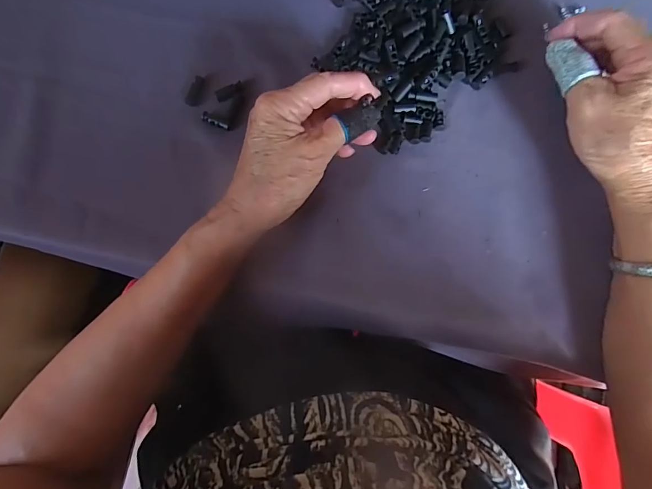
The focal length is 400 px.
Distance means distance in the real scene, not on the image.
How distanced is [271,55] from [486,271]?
248 mm

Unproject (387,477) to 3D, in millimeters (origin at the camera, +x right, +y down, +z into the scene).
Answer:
(36, 137, 249)

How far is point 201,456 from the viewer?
287mm

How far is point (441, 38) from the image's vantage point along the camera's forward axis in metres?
0.336

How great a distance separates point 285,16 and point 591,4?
10.57 inches

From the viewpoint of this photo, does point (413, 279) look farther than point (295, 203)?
Yes

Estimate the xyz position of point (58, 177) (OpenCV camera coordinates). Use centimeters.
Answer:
(-21.8, -5.5, 30.9)

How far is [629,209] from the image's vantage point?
291 mm

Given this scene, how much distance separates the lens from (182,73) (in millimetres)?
326

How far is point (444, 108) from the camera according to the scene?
0.341 metres

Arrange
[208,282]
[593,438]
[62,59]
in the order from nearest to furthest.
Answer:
1. [208,282]
2. [62,59]
3. [593,438]

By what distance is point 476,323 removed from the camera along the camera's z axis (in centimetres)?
31.6

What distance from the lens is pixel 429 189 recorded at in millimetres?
330

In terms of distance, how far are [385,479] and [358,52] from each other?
1.032ft

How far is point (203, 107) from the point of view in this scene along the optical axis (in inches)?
12.74

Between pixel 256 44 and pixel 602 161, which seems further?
pixel 256 44

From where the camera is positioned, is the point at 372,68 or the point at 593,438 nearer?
the point at 372,68

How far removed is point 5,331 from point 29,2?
1.399 ft

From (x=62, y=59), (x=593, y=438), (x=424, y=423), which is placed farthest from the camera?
(x=593, y=438)

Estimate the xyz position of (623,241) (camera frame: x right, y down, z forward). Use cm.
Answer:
(20.6, -0.3, 29.9)

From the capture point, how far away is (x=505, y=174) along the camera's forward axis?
0.336m

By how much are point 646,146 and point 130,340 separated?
353 mm

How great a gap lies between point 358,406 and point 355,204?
14.8 centimetres
